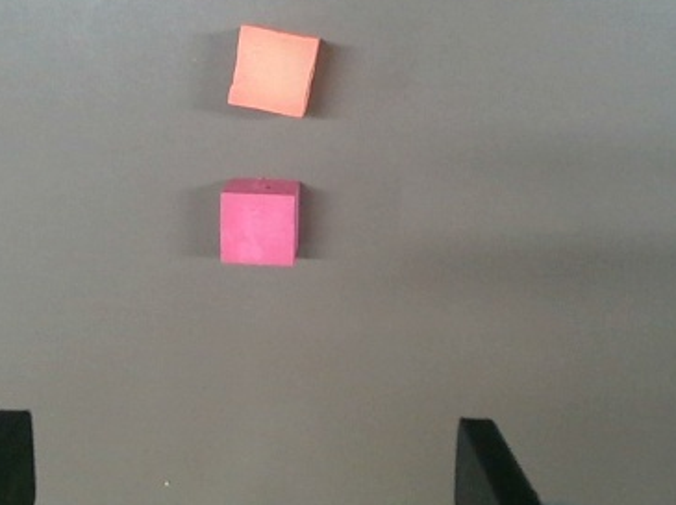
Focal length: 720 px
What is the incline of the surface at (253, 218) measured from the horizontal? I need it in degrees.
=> 1
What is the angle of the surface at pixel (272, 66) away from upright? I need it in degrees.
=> 89
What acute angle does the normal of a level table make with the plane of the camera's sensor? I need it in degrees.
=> 73
